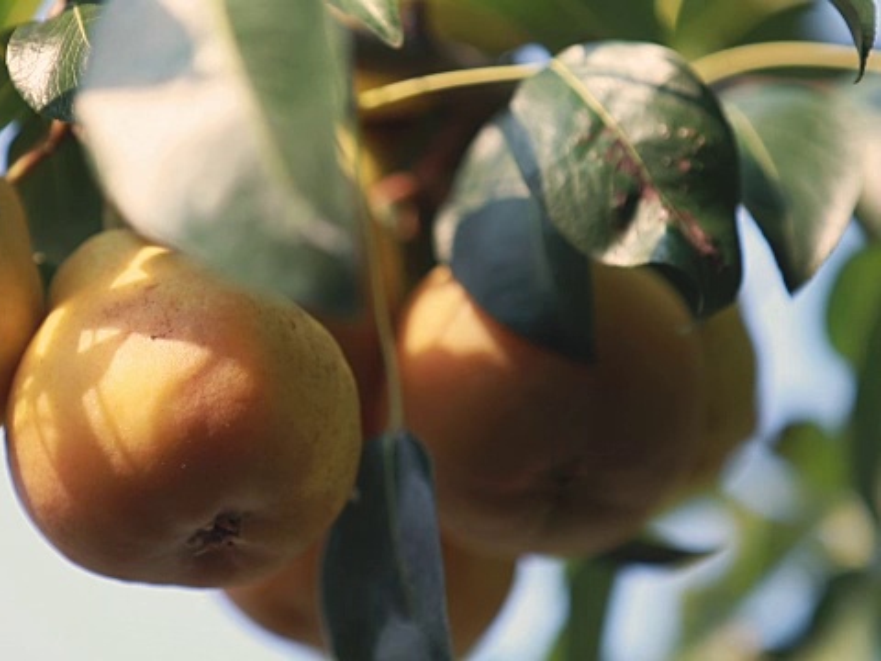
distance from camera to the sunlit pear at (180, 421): 0.569 m
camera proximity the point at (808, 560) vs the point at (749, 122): The point at (749, 122)
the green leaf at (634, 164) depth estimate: 0.578 m
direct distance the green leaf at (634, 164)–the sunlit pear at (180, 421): 0.106 m
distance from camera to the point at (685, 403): 0.647 m
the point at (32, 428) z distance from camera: 0.582 m
